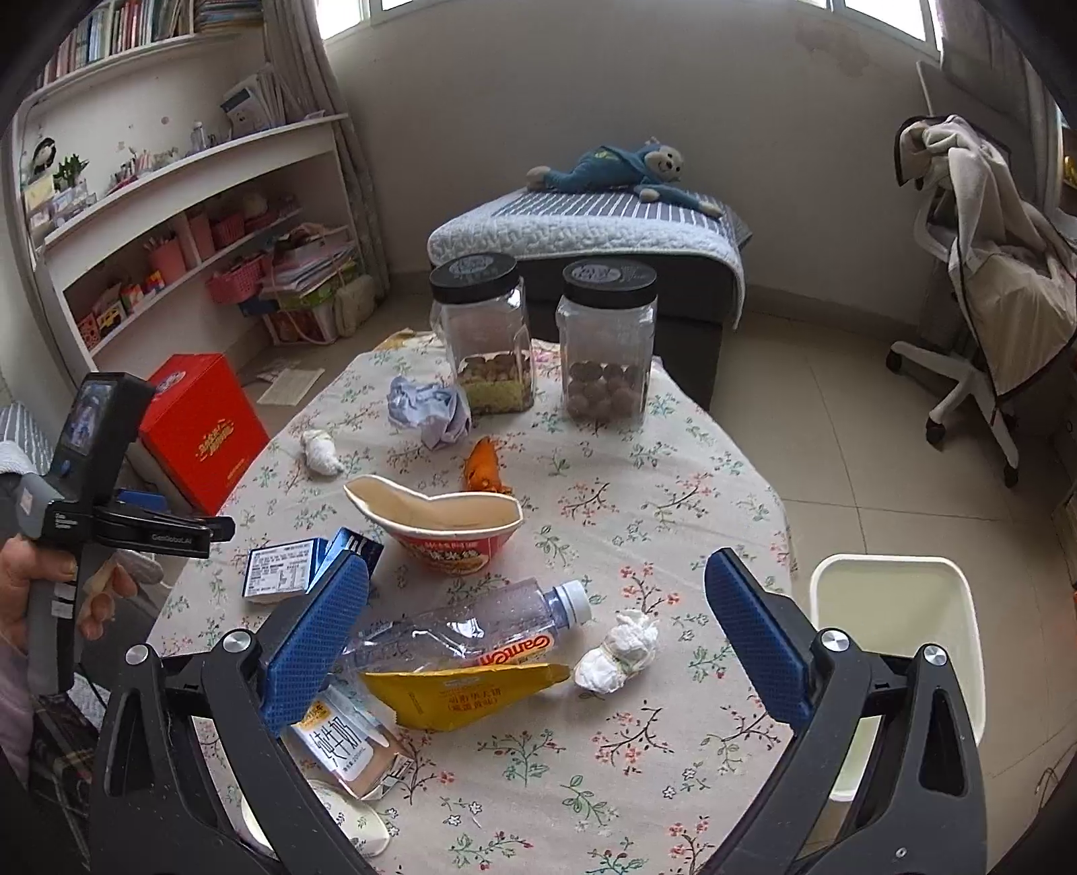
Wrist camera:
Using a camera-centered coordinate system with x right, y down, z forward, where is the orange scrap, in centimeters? (-5.2, 2.3, 38.3)
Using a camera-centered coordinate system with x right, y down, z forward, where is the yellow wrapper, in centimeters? (-4.9, 16.7, 23.5)
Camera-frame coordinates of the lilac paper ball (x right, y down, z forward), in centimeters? (-10.9, -3.6, 41.1)
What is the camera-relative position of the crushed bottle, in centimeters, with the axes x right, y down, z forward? (-4.4, 12.4, 25.1)
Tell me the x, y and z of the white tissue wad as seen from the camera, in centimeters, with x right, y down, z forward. (5.3, 14.0, 24.4)
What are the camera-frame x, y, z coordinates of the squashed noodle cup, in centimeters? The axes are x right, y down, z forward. (-6.9, 5.8, 27.3)
